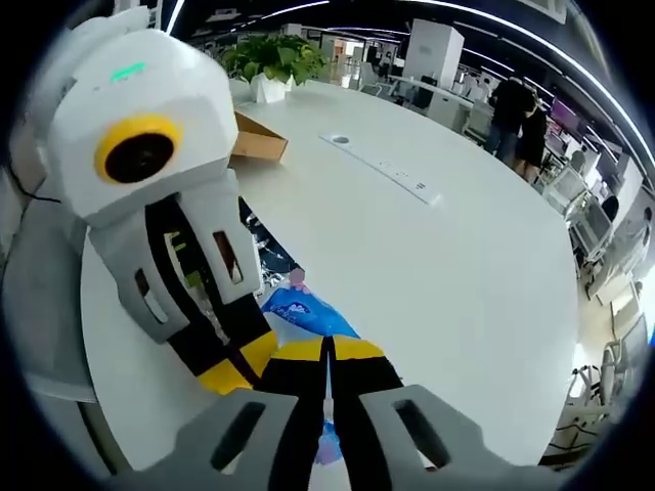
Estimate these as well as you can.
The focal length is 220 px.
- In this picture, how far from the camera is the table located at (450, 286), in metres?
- 0.230 m
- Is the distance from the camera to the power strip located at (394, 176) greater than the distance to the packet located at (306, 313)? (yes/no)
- yes
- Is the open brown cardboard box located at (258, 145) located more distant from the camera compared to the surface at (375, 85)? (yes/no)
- no
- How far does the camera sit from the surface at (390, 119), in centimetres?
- 63.2 cm
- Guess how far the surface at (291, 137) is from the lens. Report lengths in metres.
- 0.448 m
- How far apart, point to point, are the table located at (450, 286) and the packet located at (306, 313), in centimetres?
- 19.0 cm
